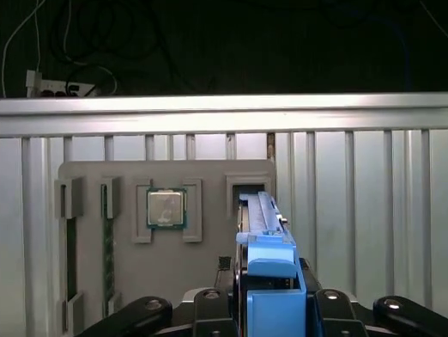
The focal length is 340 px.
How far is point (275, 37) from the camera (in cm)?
117.3
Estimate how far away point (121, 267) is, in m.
0.324
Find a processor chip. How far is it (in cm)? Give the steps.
Position in the image: (165, 202)
Endpoints: (166, 189), (166, 227)
Size in pixels = 227 − 189 = 38 px
Physical size ≈ 3.5 cm
Depth = focal length × physical size / size in pixels = 340 × 3.5 / 38 = 31.3 cm
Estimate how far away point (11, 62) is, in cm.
113.5
